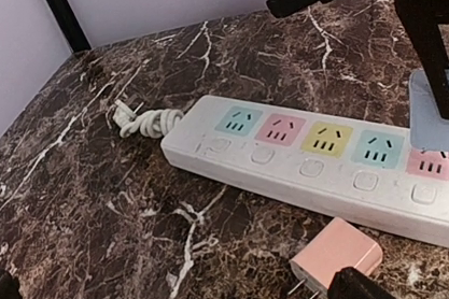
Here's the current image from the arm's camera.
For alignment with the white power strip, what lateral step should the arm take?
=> right 124 mm
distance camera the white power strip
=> about 231 mm
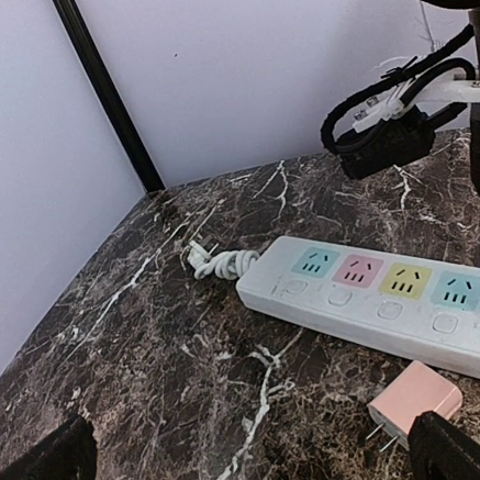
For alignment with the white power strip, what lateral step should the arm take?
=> right 108 mm
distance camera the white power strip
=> about 245 mm
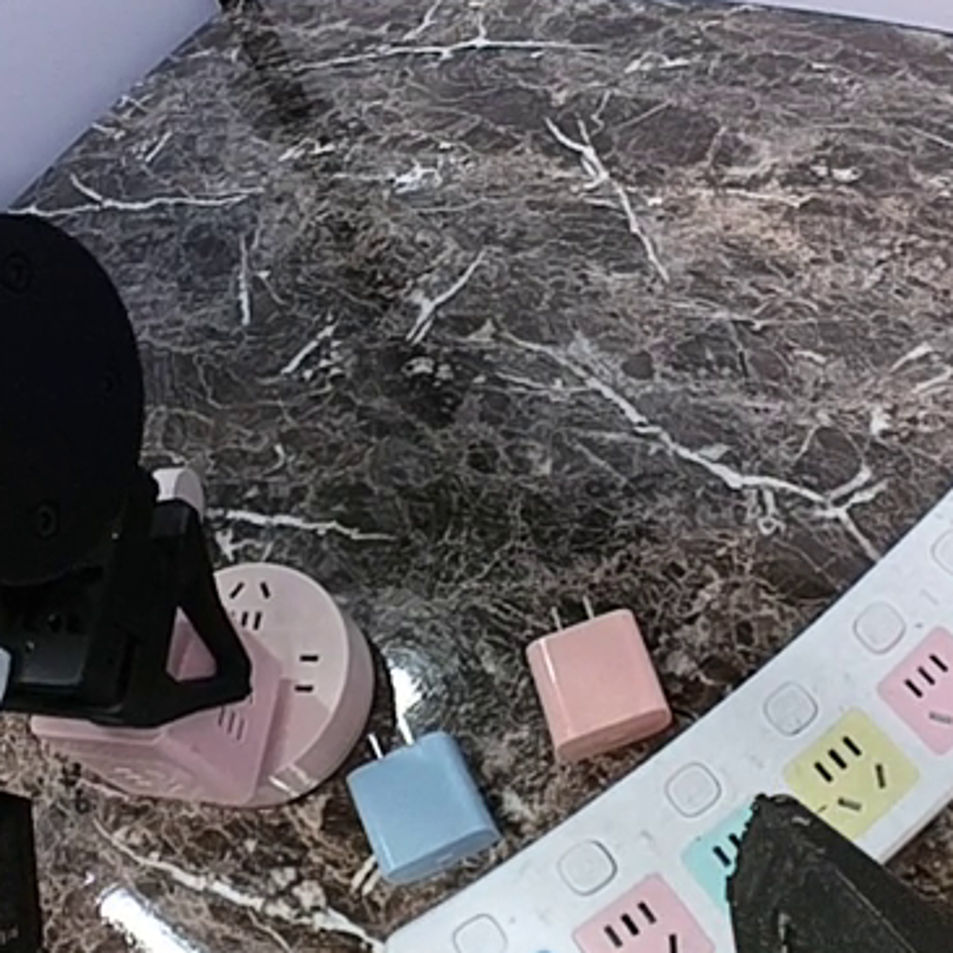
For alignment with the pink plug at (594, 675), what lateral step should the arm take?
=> right 82 mm
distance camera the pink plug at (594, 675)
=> about 296 mm
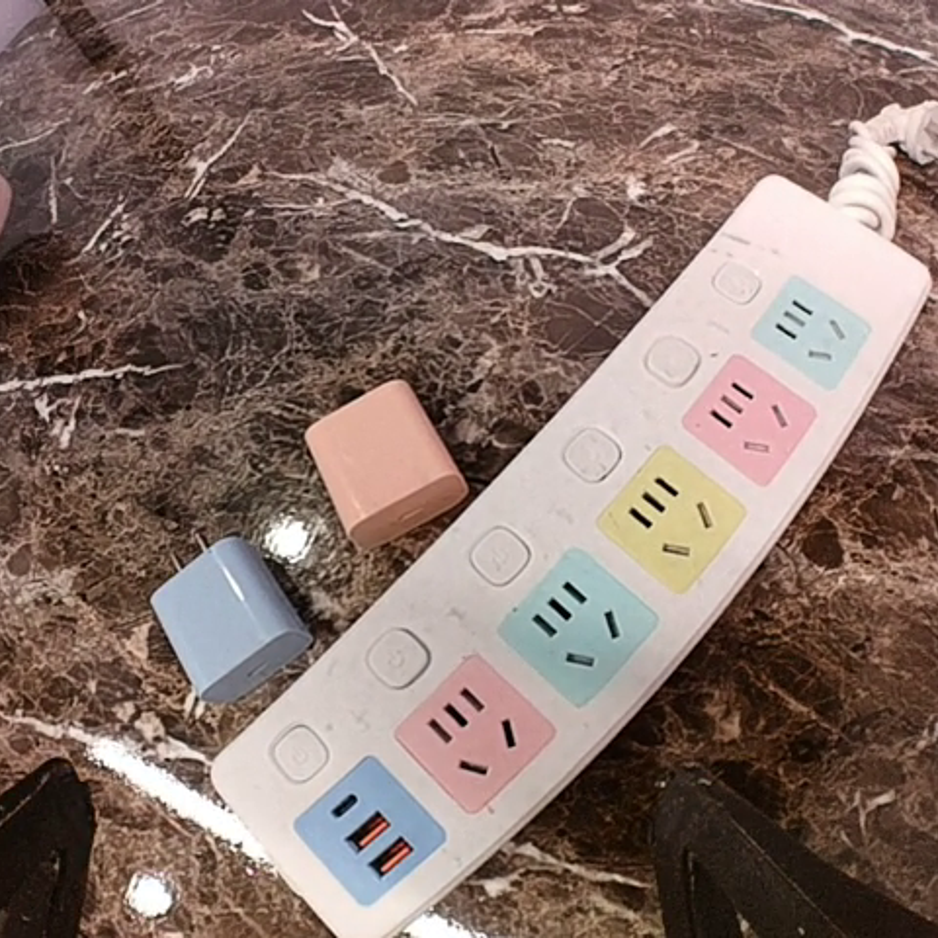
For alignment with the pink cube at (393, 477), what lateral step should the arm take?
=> right 6 mm
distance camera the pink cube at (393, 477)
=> about 215 mm
